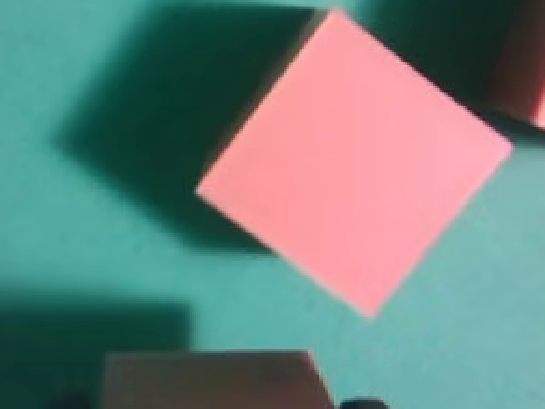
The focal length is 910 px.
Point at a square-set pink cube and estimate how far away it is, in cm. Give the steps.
Location: (353, 161)
Edge pixels: (261, 96), (440, 235)
Apparent size = √((440 - 261)² + (235 - 96)²) = 227 px
Actual size ≈ 3.1 cm
Depth = focal length · actual size / apparent size = 910 · 3.1 / 227 = 12.4 cm
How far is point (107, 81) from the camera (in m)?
0.151
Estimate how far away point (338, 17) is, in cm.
12.0
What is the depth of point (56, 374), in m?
0.161
